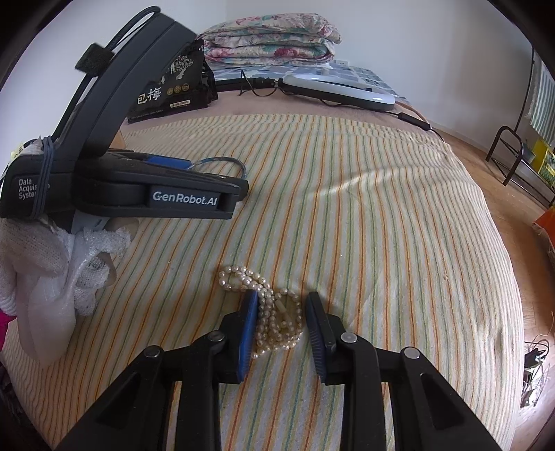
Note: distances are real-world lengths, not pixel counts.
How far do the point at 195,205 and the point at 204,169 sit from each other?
11.8 cm

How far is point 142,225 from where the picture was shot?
155 millimetres

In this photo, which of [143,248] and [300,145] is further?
[300,145]

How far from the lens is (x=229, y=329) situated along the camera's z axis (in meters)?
0.081

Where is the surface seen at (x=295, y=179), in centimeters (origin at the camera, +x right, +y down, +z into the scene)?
(1.4, -5.3, 18.2)

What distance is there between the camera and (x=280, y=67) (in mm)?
755

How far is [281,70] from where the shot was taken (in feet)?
2.263

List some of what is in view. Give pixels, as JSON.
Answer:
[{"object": "heaped pearl necklace", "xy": [267, 309]}]

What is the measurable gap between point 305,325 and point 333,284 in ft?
0.101

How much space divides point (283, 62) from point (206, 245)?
3.650ft

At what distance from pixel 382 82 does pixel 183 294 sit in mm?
1092

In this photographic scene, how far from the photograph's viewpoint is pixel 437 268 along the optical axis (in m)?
0.127

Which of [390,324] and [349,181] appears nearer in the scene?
[390,324]

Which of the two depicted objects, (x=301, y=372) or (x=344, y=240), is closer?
(x=301, y=372)

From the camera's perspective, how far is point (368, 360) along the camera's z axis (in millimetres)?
60

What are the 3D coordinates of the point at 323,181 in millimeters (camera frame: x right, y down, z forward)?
(39, -52, 180)

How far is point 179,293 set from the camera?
0.124 m

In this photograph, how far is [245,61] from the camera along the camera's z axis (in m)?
0.803
